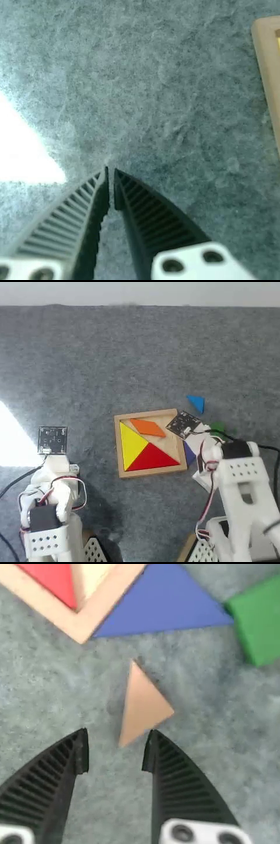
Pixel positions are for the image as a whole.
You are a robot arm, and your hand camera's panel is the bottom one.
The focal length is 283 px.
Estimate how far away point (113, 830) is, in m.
0.185
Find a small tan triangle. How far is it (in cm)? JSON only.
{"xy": [143, 706], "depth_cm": 14.9}
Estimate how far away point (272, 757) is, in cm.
16.8
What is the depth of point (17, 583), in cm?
12.1
